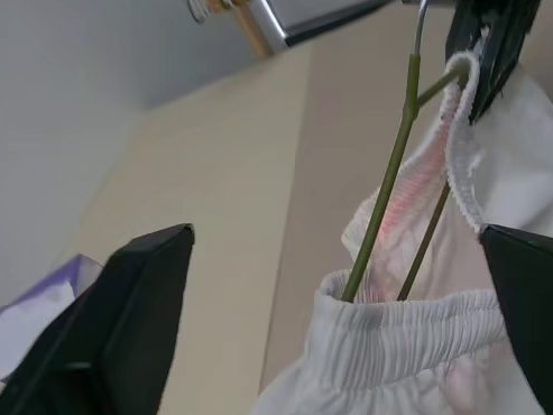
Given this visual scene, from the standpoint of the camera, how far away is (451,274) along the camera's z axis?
299mm

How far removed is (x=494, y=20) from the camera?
24.2cm

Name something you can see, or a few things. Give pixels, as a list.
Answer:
- wire hanger (390, 171)

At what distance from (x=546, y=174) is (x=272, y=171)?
0.304m

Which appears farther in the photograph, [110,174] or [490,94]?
[110,174]

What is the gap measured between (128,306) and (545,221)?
0.305 metres

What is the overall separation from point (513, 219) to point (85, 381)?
29.8cm

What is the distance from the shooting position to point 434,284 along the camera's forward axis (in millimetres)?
299

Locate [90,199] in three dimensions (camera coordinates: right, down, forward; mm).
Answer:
(-306, -14, 741)

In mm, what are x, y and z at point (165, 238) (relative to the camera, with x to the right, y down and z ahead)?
(-22, 6, 90)

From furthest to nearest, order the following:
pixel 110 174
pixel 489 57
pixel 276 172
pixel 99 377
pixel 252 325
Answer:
1. pixel 110 174
2. pixel 276 172
3. pixel 252 325
4. pixel 489 57
5. pixel 99 377

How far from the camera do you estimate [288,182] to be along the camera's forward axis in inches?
19.75

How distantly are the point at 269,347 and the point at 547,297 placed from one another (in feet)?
0.982

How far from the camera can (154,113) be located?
0.904 m

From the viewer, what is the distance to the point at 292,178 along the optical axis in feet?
1.649

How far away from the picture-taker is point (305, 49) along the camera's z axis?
75.6 cm

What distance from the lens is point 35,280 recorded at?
0.624m

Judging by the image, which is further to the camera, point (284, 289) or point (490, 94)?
point (284, 289)
